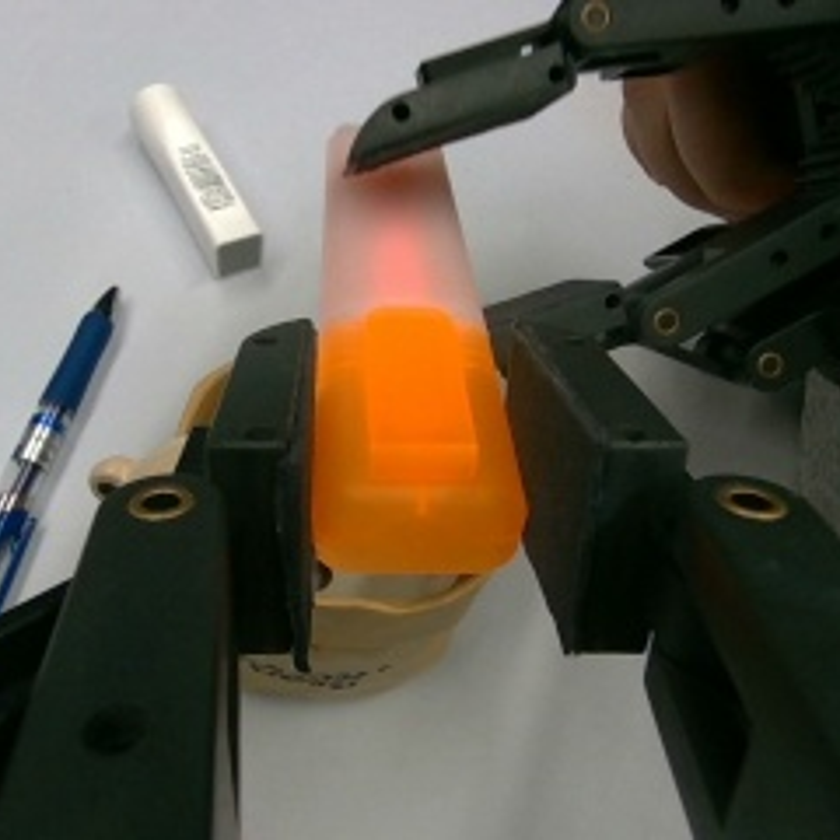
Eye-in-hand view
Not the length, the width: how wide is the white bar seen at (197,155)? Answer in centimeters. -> 2.2 cm
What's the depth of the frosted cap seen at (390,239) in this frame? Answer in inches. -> 5.1 in
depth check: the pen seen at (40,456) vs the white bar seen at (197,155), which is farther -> the white bar
